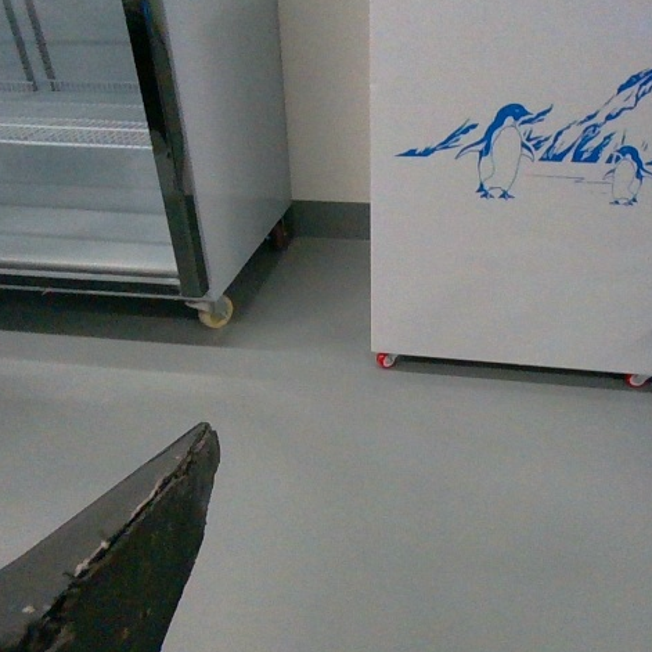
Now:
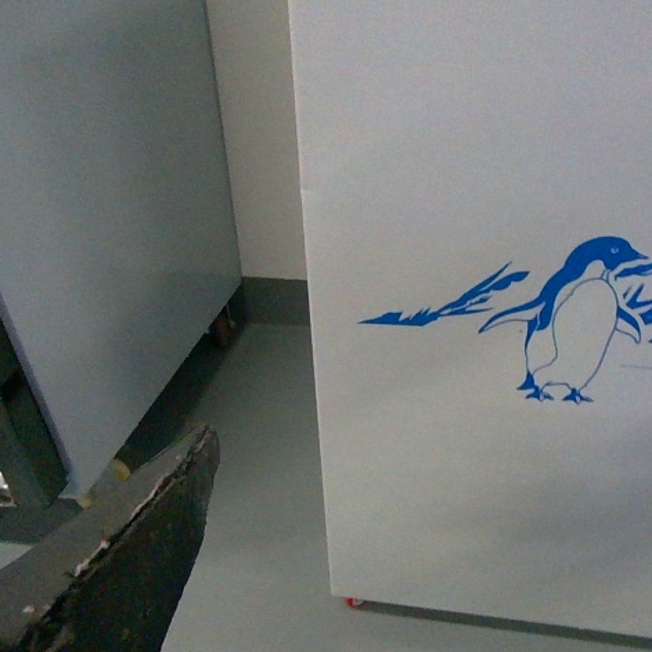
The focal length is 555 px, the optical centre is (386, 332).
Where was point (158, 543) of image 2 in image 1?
on the gripper
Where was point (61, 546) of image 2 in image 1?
on the gripper
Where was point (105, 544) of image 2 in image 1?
on the gripper
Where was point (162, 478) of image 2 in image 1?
on the gripper
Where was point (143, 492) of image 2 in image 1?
on the gripper
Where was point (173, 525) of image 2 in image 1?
on the gripper
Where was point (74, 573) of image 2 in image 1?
on the gripper
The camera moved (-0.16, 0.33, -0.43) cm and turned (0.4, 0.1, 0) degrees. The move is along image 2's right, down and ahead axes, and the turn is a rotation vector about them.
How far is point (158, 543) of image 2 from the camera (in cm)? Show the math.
In image 1: it moves with the camera, so can't triangulate
Depth ~ 7.8 cm
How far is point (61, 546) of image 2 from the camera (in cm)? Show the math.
In image 1: it moves with the camera, so can't triangulate
Depth ~ 6.8 cm
